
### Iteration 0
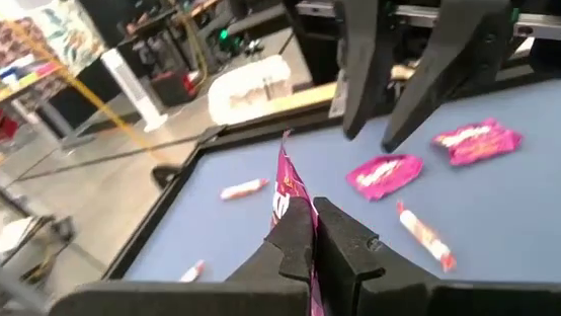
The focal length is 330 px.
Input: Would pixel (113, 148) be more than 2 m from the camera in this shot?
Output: yep
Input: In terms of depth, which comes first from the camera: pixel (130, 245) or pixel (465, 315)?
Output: pixel (465, 315)
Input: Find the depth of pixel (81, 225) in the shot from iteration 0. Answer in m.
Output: approximately 2.60 m
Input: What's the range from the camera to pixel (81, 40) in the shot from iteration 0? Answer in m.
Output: approximately 4.84 m

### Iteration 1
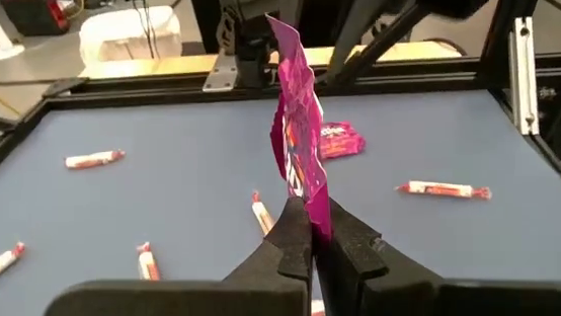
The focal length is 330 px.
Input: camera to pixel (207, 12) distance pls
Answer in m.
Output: approximately 1.37 m
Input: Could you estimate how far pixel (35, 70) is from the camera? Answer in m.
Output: approximately 2.81 m
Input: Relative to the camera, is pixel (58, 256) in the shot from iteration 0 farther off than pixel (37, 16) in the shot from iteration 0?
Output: nope

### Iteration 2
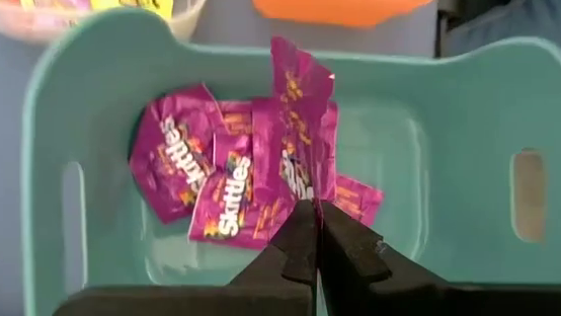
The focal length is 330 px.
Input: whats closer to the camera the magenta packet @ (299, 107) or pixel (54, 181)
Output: the magenta packet @ (299, 107)
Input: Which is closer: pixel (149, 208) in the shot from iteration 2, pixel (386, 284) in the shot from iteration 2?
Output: pixel (386, 284) in the shot from iteration 2
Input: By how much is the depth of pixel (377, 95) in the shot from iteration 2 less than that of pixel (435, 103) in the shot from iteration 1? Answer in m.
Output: 0.19 m
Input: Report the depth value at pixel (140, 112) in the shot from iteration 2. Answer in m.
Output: approximately 0.23 m
